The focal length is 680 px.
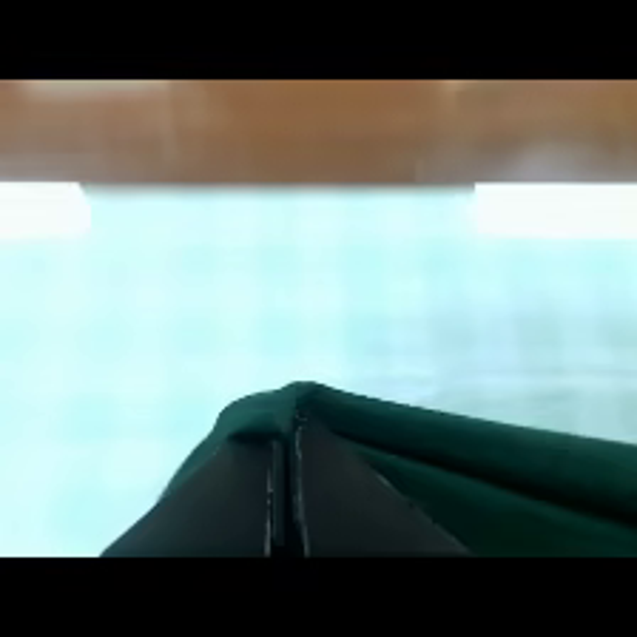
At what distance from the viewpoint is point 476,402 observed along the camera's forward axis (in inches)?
21.61

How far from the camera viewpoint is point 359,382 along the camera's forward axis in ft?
1.809
